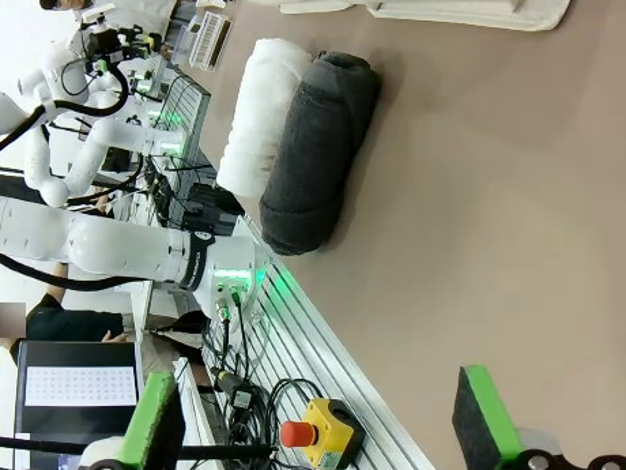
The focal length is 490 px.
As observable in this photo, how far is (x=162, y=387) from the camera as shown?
13.6 cm

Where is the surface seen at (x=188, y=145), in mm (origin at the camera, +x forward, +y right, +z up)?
(1973, -511, 371)

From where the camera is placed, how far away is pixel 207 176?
2.20 metres

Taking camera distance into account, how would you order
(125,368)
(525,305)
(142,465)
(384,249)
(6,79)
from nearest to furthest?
(142,465) → (525,305) → (384,249) → (125,368) → (6,79)

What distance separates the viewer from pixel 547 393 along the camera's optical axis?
0.869ft

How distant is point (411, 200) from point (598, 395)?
229 millimetres

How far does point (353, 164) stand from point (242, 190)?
19.4 centimetres

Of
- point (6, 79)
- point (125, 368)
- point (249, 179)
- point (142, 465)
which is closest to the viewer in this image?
point (142, 465)

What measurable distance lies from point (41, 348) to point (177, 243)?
0.62 metres

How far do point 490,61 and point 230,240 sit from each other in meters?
0.78

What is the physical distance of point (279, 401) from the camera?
0.86 metres

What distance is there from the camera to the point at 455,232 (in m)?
0.36

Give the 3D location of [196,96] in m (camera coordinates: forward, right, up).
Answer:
(2.056, -0.504, 0.603)

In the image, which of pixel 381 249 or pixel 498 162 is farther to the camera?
pixel 381 249

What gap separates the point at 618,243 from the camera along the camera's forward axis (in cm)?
24.2

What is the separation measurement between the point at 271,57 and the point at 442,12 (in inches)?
10.31

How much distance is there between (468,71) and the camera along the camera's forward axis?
1.236 feet

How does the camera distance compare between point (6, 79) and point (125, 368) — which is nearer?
point (125, 368)

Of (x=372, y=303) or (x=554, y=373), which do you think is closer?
(x=554, y=373)

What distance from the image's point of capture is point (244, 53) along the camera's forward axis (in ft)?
3.09

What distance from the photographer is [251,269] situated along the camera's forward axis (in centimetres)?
102.8

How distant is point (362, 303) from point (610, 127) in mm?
271

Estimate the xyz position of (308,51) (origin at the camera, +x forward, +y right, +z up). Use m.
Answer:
(0.668, -0.008, 0.260)
